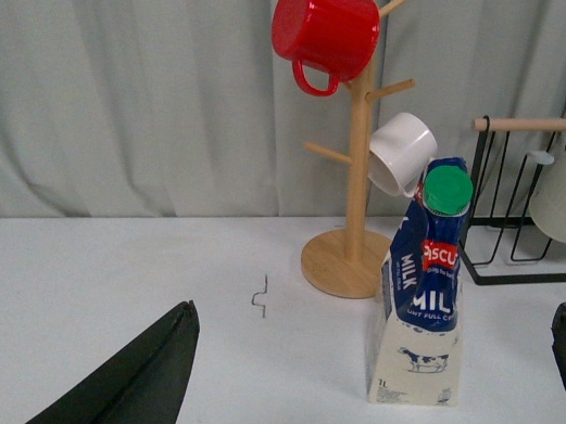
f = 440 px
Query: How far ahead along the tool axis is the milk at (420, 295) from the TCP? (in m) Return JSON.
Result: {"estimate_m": 0.141}
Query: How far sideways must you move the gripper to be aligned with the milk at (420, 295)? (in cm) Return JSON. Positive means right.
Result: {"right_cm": 5.2}
